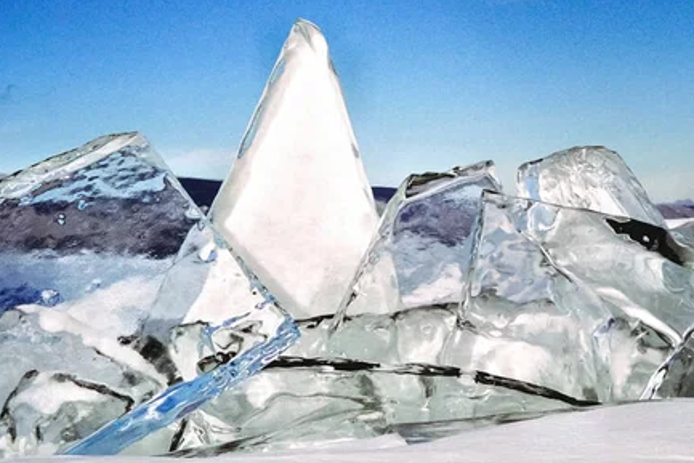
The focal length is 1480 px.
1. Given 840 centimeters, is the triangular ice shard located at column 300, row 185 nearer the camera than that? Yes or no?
yes
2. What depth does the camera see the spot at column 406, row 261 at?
Somewhere near 320.3 centimeters.
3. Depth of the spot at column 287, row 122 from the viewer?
I'd estimate 350.9 centimeters.
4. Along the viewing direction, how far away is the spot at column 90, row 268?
Looks like 283.8 centimeters.
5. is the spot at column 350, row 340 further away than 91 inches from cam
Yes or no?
yes
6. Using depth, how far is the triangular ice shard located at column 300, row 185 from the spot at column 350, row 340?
About 51.9 centimeters, straight-line.
